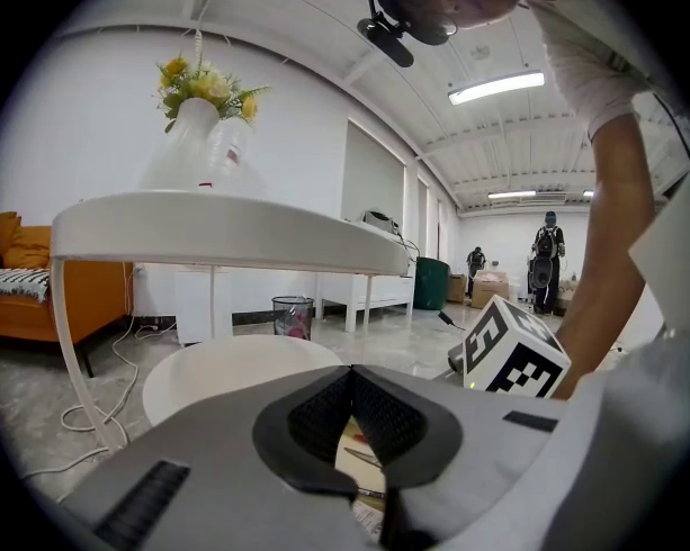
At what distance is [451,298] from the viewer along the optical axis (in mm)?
2826

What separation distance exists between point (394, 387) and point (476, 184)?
16.691ft

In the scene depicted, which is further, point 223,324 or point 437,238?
point 437,238

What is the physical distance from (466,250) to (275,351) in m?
5.740

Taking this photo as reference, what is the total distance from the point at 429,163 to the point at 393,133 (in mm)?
978

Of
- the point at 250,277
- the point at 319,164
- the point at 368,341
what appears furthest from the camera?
the point at 319,164

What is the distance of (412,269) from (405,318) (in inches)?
21.74

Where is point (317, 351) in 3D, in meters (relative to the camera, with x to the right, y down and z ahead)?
(-0.078, 0.219, 0.459)

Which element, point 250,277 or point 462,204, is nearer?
point 250,277

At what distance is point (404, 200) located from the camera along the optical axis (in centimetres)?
281.4

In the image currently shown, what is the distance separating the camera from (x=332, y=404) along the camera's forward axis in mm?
79

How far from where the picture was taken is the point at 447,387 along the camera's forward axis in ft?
0.217

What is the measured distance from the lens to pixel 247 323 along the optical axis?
3.930ft

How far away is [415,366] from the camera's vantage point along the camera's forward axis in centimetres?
74.1

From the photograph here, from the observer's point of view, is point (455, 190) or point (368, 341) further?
point (455, 190)

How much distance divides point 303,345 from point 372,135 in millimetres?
2950

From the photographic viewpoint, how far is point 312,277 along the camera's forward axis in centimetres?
155.6

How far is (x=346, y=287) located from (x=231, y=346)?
3.059ft

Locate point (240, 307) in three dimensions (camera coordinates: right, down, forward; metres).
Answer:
(-0.790, 0.239, 1.155)

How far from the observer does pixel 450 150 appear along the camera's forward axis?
2328 mm

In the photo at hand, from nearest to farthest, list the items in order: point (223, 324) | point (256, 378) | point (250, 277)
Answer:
point (256, 378) → point (223, 324) → point (250, 277)

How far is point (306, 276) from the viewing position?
151.8 centimetres

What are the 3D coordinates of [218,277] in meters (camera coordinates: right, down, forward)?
(-0.684, 0.006, 0.803)
